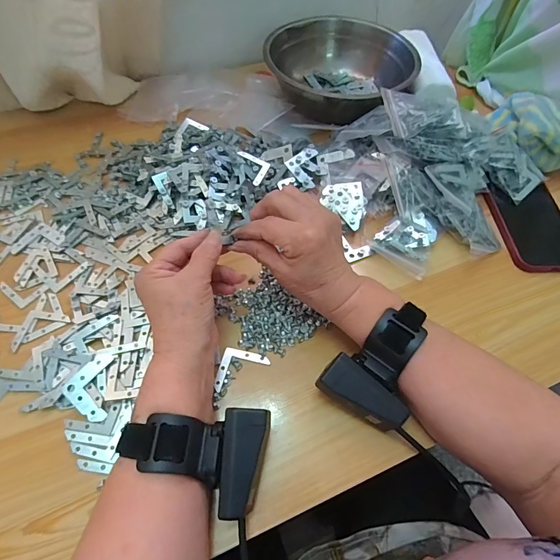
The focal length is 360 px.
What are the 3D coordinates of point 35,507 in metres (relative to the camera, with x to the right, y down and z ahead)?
(-0.184, 0.172, 0.273)

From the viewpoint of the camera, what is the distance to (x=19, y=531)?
0.865 feet

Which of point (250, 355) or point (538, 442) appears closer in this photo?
point (538, 442)

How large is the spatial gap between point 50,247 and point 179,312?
0.223m

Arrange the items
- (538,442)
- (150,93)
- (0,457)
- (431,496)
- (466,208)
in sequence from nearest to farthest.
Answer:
(538,442), (0,457), (466,208), (431,496), (150,93)

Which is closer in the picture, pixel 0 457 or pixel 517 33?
pixel 0 457

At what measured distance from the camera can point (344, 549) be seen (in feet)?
1.379

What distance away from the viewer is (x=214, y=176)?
1.359 feet

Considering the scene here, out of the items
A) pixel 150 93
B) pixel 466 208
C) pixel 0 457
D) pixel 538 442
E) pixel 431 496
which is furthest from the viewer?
pixel 150 93

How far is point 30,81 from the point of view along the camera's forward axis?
0.465 metres

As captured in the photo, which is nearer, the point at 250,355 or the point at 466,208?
the point at 250,355

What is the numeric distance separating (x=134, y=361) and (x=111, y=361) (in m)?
0.019

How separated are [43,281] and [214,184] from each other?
0.206m

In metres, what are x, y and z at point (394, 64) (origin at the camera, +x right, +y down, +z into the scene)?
(0.172, -0.324, 0.544)

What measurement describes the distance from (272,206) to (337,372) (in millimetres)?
144

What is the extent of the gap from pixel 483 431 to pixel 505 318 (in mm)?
150

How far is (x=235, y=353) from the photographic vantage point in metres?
0.331

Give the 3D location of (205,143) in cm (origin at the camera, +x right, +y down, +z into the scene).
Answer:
(-9.4, -17.4, 45.9)

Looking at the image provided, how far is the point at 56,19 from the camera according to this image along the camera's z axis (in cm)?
40.0

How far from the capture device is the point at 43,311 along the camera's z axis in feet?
1.162

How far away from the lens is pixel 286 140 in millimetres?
471

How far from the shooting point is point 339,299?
0.971ft

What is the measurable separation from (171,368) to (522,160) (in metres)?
0.463
